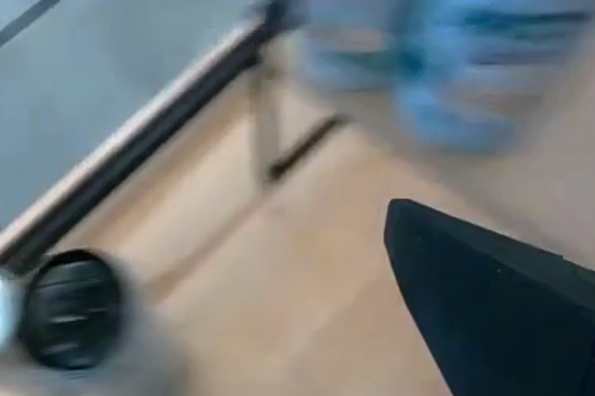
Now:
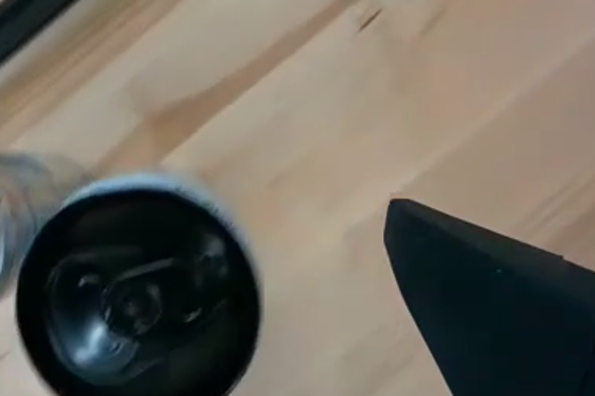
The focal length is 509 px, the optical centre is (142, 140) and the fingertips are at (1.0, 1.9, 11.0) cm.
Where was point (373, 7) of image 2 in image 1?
[277, 203]
